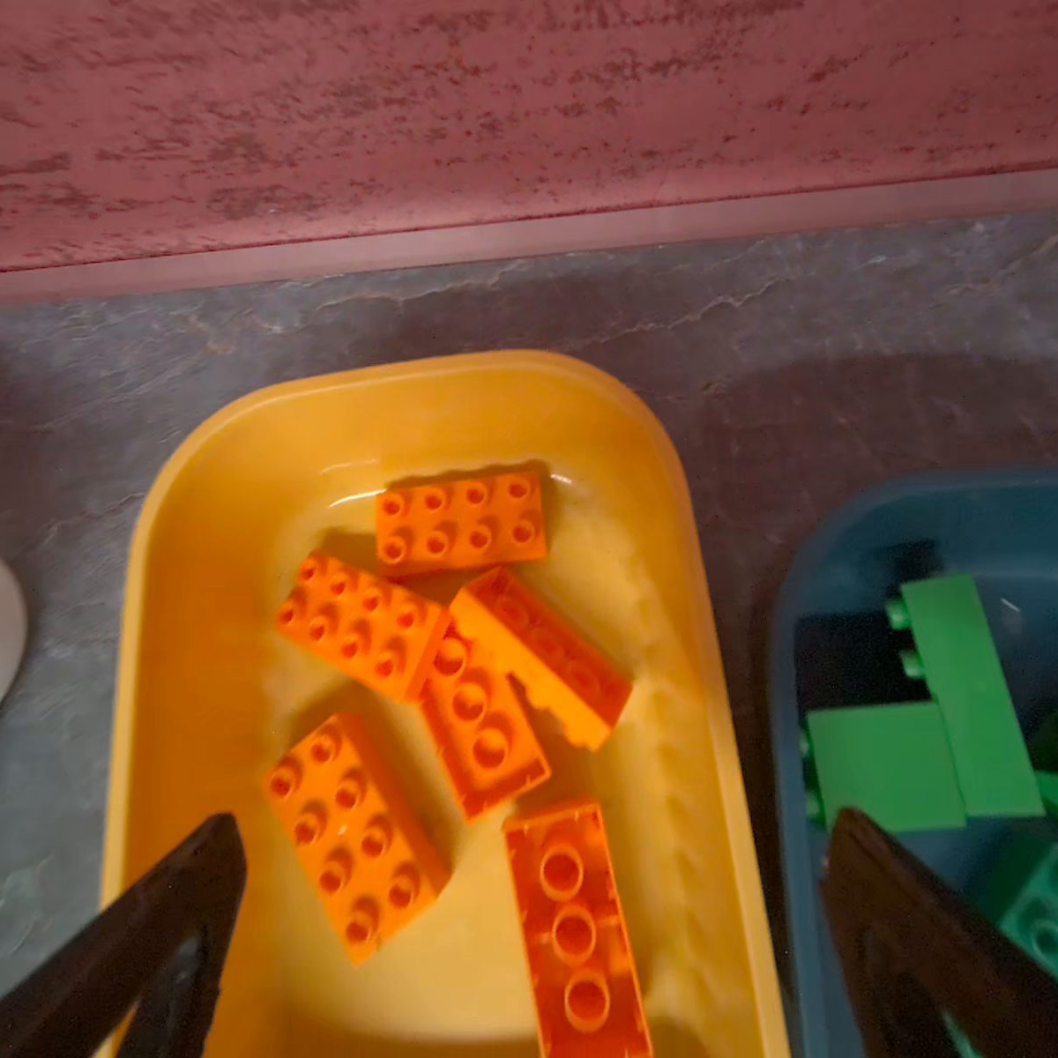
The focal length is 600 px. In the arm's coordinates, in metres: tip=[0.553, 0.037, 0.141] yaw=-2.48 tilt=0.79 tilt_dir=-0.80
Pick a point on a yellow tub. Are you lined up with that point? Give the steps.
Yellow tub: at (165, 642)
Spot straight below the gripper: (554, 783)
Gap right in the image ≈ -0.113 m
Gap up in the image ≈ 0.040 m
Image right, in the arm's axes = (cos(yaw), sin(yaw)) = (cos(-2.48), sin(-2.48)) = (-0.789, -0.614)
Image up, in the arm's axes = (-sin(yaw), cos(yaw)) = (0.614, -0.789)
Move = gap right · image right + gap up · image up = -0.113 · (-0.789, -0.614) + 0.040 · (0.614, -0.789) = (0.114, 0.038) m
New position = tip + move = (0.553, 0.037) + (0.114, 0.038) = (0.667, 0.075) m
Length of the move = √(0.114² + 0.038²) = 0.120 m
Lined up (within 0.02 m)? 0.120 ≥ 0.02, so no
